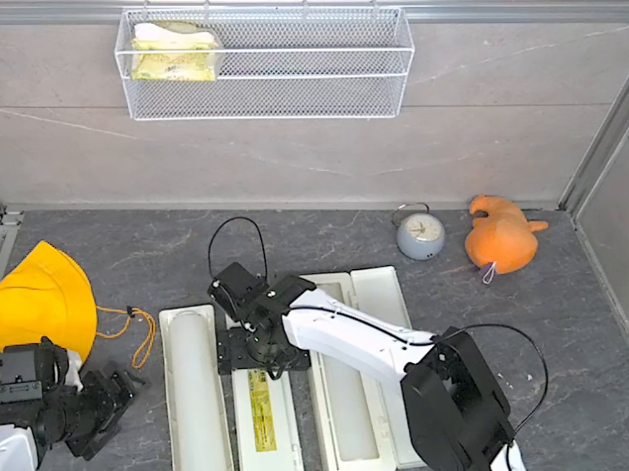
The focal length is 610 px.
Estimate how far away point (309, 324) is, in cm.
69.2
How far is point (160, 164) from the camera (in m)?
1.19
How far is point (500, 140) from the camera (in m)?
1.16
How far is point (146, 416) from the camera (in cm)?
94.6
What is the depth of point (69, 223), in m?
1.22
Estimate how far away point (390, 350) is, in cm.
62.0
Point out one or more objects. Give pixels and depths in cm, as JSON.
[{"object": "orange plush toy", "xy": [503, 238], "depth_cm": 107.7}, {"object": "small grey alarm clock", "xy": [420, 234], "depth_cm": 113.2}]
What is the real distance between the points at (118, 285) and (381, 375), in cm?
61.7
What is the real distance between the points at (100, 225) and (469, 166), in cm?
73.9
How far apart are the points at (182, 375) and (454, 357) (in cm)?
45.6
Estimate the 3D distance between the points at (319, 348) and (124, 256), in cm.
57.3
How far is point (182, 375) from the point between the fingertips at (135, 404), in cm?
8.7
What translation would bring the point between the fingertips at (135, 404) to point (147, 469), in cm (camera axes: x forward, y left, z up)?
2.0, -1.5, -10.1
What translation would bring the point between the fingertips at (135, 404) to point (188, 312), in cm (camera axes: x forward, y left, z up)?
12.6, -6.4, 12.2
